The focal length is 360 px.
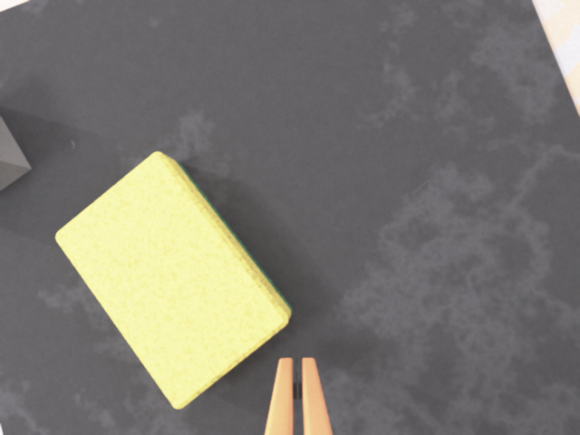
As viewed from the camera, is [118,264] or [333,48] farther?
[333,48]

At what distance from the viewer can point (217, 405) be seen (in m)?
0.175

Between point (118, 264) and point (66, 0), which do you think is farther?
point (66, 0)

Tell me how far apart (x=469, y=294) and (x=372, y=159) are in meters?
0.078

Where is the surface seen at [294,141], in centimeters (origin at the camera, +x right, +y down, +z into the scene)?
(0.3, -3.8, 18.1)

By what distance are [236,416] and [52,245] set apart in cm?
13.0

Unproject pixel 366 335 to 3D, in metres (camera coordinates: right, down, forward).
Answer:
(0.037, 0.057, 0.171)

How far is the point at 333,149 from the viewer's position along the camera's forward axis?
0.179 metres

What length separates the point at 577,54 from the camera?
0.570 feet

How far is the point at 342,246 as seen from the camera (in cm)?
17.5

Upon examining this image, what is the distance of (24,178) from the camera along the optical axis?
0.631 feet

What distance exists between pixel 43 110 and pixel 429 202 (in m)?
0.208

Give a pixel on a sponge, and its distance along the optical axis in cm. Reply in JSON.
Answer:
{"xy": [174, 277], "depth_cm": 15.7}

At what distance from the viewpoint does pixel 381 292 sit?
0.564 feet

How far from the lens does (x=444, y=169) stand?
0.569ft

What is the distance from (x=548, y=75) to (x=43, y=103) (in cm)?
26.0

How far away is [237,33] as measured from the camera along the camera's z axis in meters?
0.188
